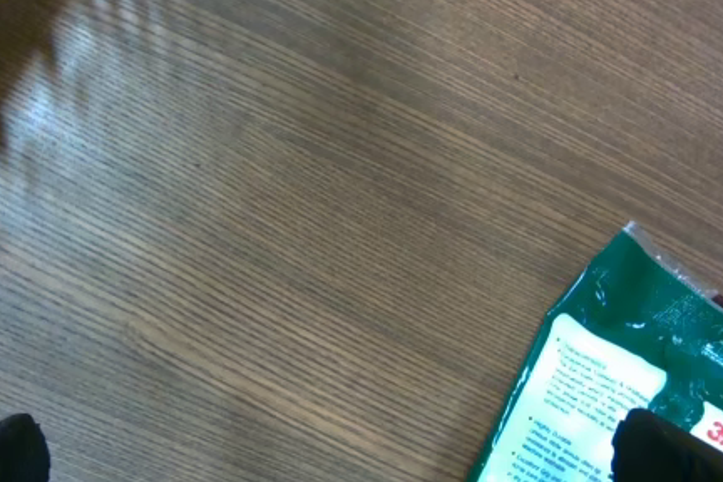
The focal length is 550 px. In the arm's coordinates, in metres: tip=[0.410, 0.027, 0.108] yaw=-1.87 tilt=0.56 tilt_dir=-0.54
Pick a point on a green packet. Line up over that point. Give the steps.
Green packet: at (648, 343)
Going straight down, the gripper lands at: (284, 363)
Gap right in the image ≈ 0.152 m
Gap up in the image ≈ 0.008 m
Image right, in the arm's axes = (cos(yaw), sin(yaw)) = (cos(-1.87), sin(-1.87)) = (-0.295, -0.956)
Image up, in the arm's axes = (-sin(yaw), cos(yaw)) = (0.956, -0.295)
Move = gap right × image right + gap up × image up = 0.152 × (-0.295, -0.956) + 0.008 × (0.956, -0.295) = (-0.037, -0.148) m
New position = tip + move = (0.410, 0.027) + (-0.037, -0.148) = (0.373, -0.121) m
Distance to move = √((-0.037)² + (-0.148)²) = 0.153 m
Lined up to begin with (within 0.02 m)? 0.153 ≥ 0.02, so no
